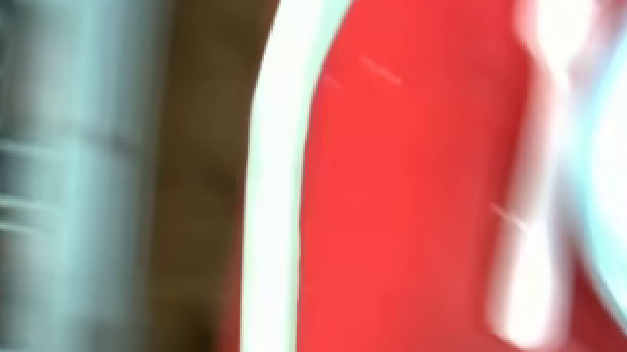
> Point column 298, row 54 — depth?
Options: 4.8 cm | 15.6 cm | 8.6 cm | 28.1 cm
8.6 cm
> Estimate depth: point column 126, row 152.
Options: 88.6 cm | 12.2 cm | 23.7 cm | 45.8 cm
23.7 cm
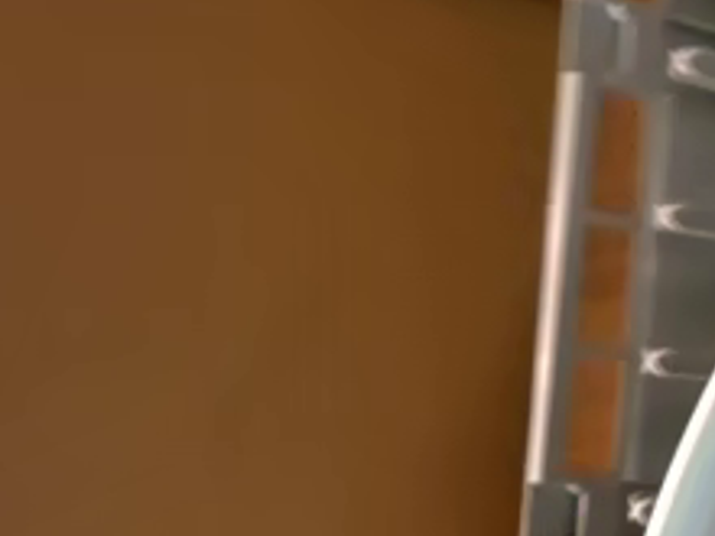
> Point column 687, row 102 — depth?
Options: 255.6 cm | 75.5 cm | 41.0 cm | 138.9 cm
41.0 cm
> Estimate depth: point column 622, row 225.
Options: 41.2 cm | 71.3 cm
41.2 cm
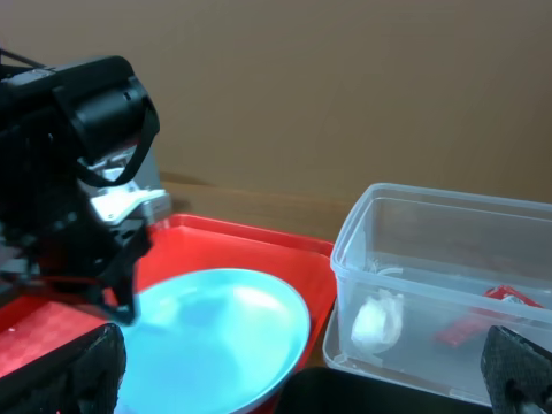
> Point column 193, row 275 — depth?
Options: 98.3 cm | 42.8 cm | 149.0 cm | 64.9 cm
42.8 cm
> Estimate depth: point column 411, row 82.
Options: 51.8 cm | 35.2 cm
51.8 cm
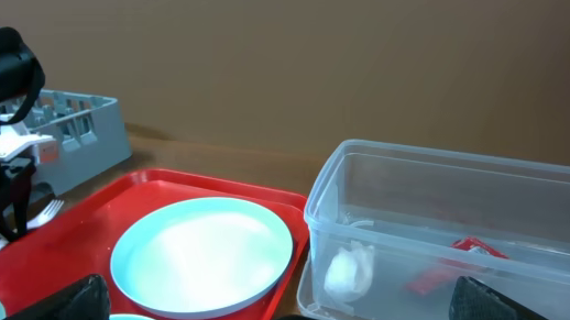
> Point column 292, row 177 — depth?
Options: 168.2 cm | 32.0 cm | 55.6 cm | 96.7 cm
55.6 cm
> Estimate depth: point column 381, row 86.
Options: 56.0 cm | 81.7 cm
56.0 cm
